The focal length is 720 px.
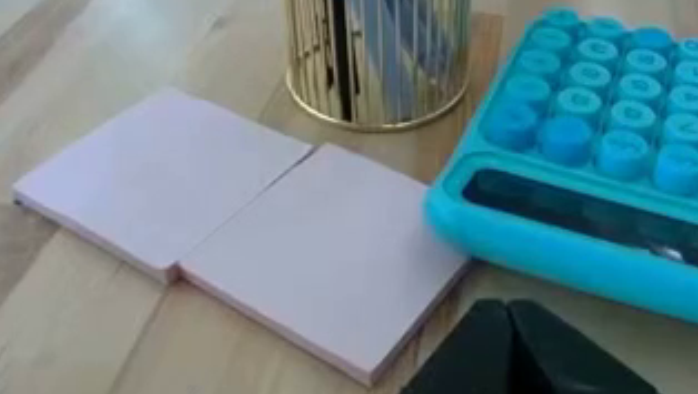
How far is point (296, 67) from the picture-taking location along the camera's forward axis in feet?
0.985

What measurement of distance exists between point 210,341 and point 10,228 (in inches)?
3.61

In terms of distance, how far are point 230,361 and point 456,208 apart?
0.260ft

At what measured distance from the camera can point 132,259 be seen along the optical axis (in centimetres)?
23.9

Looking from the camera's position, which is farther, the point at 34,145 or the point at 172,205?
the point at 34,145

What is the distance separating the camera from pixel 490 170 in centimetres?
23.2

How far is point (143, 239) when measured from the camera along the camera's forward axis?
0.240 m

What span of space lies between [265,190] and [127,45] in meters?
0.136

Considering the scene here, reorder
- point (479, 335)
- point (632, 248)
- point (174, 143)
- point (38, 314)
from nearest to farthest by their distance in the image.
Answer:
point (479, 335) → point (632, 248) → point (38, 314) → point (174, 143)

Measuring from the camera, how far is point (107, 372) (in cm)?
21.1

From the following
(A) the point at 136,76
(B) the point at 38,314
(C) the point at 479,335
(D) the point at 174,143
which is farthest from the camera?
(A) the point at 136,76

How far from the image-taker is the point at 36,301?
23.2cm

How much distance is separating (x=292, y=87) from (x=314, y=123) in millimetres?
20

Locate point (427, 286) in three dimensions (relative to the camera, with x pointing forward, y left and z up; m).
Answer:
(0.220, -0.025, -0.027)

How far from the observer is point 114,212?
0.253 metres

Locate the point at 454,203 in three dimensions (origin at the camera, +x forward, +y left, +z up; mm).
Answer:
(216, -32, -2)

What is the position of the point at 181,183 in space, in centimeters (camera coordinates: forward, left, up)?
(26.3, 5.8, 0.5)

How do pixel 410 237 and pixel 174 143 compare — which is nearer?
pixel 410 237

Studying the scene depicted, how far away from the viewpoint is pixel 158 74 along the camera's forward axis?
0.332 metres

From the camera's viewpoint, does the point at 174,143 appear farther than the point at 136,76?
No

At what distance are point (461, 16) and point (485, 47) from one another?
0.164 feet

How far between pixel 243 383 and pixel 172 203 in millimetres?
76

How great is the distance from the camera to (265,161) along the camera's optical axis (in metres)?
0.270
